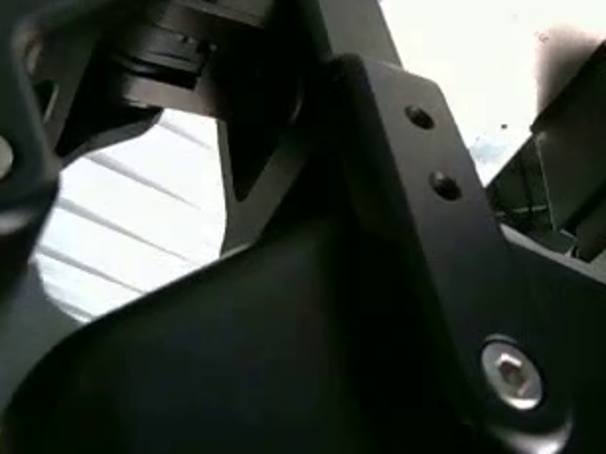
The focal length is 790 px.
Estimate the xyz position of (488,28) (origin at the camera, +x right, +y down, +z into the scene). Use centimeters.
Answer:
(3.5, -3.7, 14.2)

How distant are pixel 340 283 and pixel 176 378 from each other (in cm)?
2.1

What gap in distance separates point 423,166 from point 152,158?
348mm

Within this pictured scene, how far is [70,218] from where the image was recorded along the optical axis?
1.486 ft

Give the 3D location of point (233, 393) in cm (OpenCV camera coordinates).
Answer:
(-0.5, 1.4, 6.7)

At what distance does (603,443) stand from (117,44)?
78 mm

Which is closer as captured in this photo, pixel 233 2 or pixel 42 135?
pixel 42 135

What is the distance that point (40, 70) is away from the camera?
3.45 inches

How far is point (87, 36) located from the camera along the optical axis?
0.311 ft

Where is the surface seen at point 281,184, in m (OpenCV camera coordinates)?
(-0.003, -0.006, 0.104)

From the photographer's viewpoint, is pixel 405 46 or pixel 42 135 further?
pixel 405 46

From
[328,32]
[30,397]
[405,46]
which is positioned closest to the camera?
[30,397]

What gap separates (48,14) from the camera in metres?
0.085

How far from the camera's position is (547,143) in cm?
15.1

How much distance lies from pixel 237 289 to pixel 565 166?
9.0cm

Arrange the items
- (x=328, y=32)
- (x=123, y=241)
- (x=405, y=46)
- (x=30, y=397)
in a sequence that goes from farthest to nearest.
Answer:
(x=123, y=241), (x=405, y=46), (x=328, y=32), (x=30, y=397)

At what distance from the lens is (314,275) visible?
0.261 feet

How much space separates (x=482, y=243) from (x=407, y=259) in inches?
0.40

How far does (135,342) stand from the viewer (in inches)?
2.63

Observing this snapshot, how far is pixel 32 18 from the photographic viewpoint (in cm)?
8.3

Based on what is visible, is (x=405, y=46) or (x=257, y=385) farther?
(x=405, y=46)

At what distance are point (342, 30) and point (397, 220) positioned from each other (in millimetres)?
36

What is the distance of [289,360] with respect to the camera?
2.80 inches
